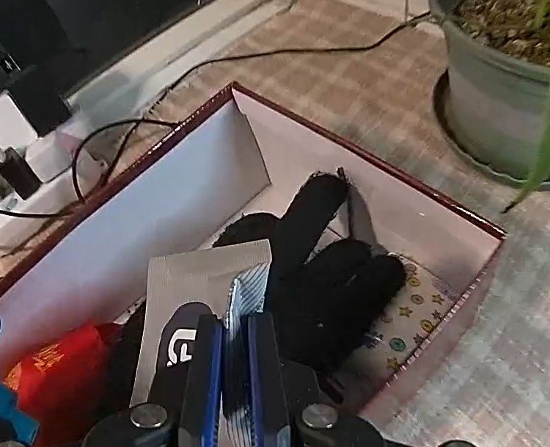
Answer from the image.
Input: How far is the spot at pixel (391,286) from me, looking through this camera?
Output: Approx. 23.2 cm
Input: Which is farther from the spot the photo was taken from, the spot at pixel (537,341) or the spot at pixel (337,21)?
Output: The spot at pixel (337,21)
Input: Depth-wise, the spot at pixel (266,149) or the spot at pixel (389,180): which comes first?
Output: The spot at pixel (389,180)
